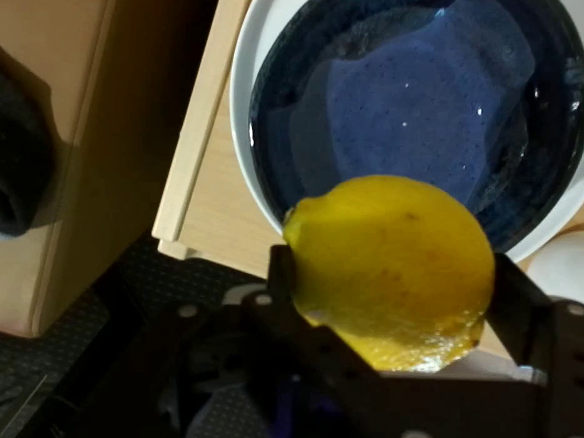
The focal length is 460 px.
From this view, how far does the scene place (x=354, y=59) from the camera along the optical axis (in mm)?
286

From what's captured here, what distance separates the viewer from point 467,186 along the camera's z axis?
1.012 feet

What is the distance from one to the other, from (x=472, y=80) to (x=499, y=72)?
17 millimetres

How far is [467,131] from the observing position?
0.299 meters

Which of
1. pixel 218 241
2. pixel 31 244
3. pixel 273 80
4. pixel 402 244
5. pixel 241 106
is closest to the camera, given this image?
pixel 402 244

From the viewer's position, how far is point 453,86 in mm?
291

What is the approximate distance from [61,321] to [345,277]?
1.263 metres

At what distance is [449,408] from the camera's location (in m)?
0.086

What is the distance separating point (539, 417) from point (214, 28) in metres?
0.296

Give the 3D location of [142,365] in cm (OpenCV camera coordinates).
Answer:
(-3.0, 3.0, 9.4)

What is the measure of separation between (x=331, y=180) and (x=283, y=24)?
10.6 centimetres

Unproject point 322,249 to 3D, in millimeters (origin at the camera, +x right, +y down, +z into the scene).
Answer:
(10, 10, 149)

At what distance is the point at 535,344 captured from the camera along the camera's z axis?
0.413 ft

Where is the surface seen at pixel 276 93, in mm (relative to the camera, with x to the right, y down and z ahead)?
(-9, -73, 268)

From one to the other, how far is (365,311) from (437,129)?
19.4 cm

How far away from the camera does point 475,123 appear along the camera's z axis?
0.973ft

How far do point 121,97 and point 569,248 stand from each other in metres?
0.388

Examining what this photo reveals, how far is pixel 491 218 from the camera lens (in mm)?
296

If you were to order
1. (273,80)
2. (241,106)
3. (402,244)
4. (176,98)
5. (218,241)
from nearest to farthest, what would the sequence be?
(402,244)
(273,80)
(241,106)
(218,241)
(176,98)

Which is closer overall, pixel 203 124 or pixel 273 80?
pixel 273 80

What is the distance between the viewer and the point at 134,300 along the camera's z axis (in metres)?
1.164

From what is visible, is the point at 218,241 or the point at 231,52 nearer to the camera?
the point at 231,52

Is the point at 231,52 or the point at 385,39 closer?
the point at 385,39
